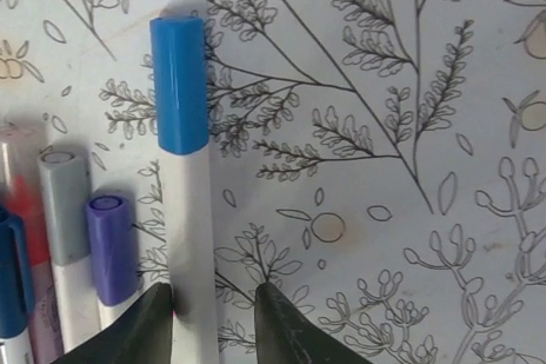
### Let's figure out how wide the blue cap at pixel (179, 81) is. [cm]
1.2 cm

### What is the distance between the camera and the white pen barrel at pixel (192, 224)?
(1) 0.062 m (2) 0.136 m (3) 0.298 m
2

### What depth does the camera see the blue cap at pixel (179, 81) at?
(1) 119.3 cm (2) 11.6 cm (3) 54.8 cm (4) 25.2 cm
2

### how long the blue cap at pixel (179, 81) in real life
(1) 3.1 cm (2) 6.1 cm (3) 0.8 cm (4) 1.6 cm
1

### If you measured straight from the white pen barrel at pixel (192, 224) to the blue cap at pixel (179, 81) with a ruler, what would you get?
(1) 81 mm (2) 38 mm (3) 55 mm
2

